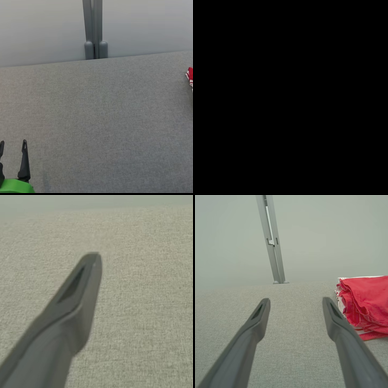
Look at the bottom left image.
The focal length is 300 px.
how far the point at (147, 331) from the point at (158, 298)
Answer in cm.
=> 4.0 centimeters
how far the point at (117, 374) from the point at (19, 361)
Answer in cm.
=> 17.4 centimeters
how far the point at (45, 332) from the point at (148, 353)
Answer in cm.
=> 17.6 centimeters
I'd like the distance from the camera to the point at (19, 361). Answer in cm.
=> 7.0 centimeters
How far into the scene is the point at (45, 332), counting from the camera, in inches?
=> 3.0 inches
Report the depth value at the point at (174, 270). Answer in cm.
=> 30.7 centimeters
